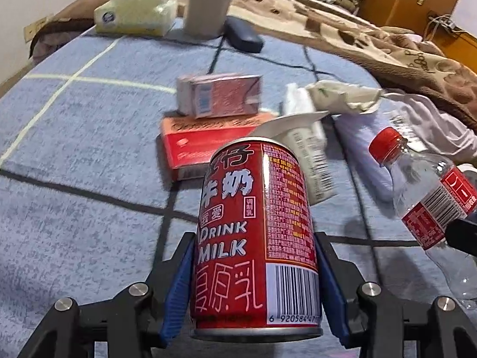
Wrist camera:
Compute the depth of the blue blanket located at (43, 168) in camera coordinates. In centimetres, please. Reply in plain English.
In this image, the depth of the blue blanket located at (43, 168) is roughly 16.6 centimetres.
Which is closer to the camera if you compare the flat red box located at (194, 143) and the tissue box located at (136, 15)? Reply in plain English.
Between the flat red box located at (194, 143) and the tissue box located at (136, 15), the lens is nearest to the flat red box.
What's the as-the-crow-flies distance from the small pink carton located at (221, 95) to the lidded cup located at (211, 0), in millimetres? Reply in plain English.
As the crow flies, the small pink carton located at (221, 95) to the lidded cup located at (211, 0) is 267 millimetres.
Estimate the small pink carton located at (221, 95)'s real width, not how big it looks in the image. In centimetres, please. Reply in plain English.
The breadth of the small pink carton located at (221, 95) is about 3.9 centimetres.
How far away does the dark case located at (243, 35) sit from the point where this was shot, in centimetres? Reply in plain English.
In camera coordinates, the dark case located at (243, 35) has a depth of 42.2 centimetres.
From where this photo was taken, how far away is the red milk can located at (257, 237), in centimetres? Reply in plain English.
The red milk can located at (257, 237) sits 8.9 centimetres from the camera.
